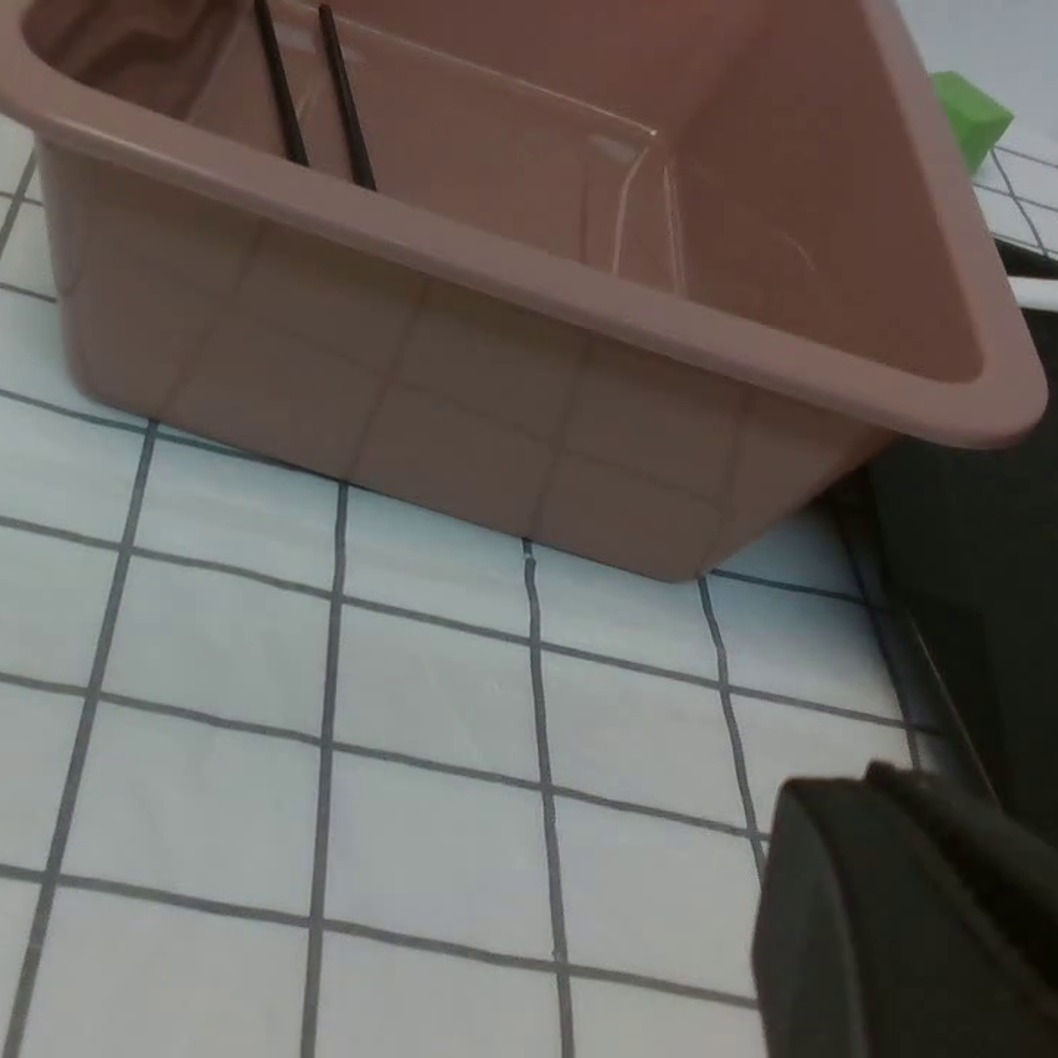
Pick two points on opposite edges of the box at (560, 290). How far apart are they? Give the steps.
Real size ~ 21.0 cm
Edge pixels: (56, 290), (1011, 290)
Size in pixels = 1011 - 56 = 955 px
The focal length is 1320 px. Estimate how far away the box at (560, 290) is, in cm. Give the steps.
Distance from the camera = focal length * real size / size in pixels = 1320 * 21.0 / 955 = 29.0 cm
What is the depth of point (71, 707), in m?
0.253
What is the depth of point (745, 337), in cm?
24.9
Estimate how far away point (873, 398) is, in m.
0.249
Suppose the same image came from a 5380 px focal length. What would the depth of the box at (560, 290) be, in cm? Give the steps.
Distance from the camera = focal length * real size / size in pixels = 5380 * 21.0 / 955 = 118.3 cm
